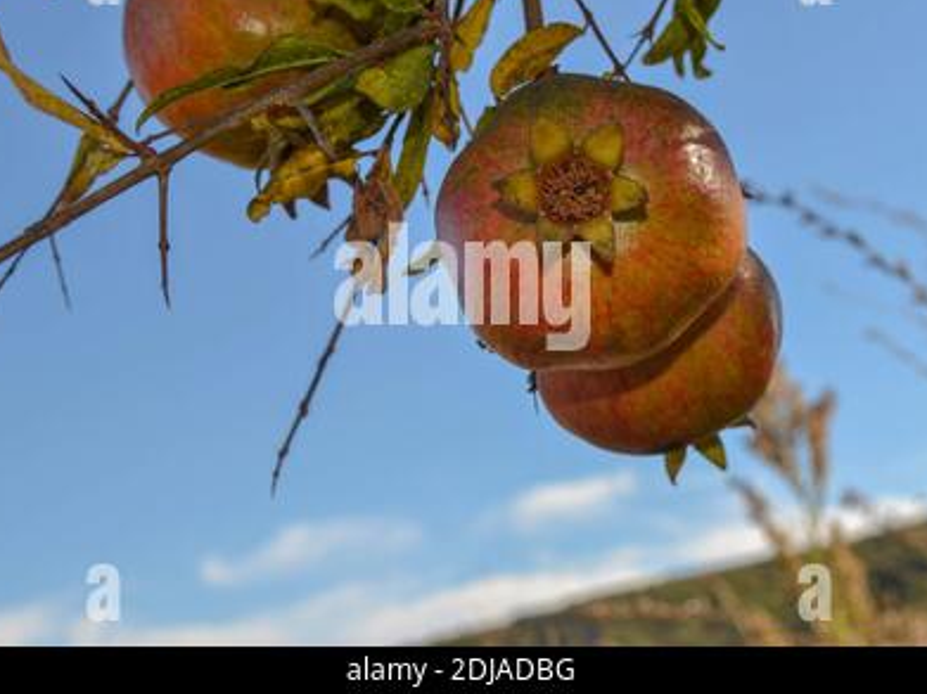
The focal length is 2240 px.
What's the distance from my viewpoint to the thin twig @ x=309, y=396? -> Its depth is about 67cm.
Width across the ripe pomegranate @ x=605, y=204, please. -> Around 8cm, I'd say.
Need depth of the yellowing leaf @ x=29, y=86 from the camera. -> Roughly 62cm.
